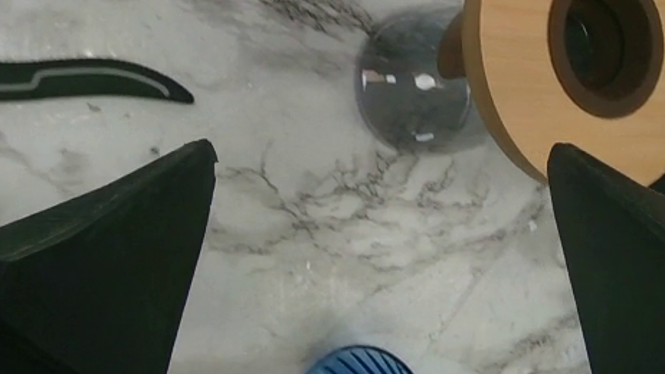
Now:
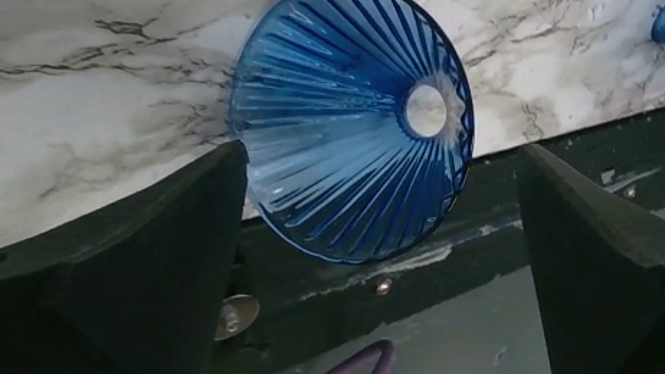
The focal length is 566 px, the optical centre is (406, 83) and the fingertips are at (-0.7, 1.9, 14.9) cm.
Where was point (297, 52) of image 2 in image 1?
out of view
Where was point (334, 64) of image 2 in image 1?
out of view
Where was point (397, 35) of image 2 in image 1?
out of view
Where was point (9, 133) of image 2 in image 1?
out of view
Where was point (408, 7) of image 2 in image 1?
[401, 368]
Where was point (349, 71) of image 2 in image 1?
out of view
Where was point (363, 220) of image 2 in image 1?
out of view
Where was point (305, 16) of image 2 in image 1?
out of view
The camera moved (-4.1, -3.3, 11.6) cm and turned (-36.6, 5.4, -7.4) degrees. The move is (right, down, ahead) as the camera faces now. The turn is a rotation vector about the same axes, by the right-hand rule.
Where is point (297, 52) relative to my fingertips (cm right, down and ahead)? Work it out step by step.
Same point in image 1: out of view, so can't triangulate
Depth ≈ 21.3 cm
Right of the camera = (x - centre x) × depth / focal length = (297 - 406) × 21.3 / 566 = -4.1 cm
Down from the camera = (y - centre y) × depth / focal length = (52 - 83) × 21.3 / 566 = -1.2 cm
Offset = (right, down, depth) - fingertips = (-4.1, -1.2, 21.3) - (-0.7, 1.9, 14.9) = (-3.4, -3.1, 6.4) cm
If I closed now, would that point be between the fingertips? no
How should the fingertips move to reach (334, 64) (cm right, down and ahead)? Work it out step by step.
Same point in image 1: out of view, so can't triangulate
Depth ≈ 22.1 cm
Right of the camera = (x - centre x) × depth / focal length = (334 - 406) × 22.1 / 566 = -2.8 cm
Down from the camera = (y - centre y) × depth / focal length = (64 - 83) × 22.1 / 566 = -0.7 cm
Offset = (right, down, depth) - fingertips = (-2.8, -0.7, 22.1) - (-0.7, 1.9, 14.9) = (-2.1, -2.6, 7.2) cm
If I closed now, would that point be between the fingertips? no
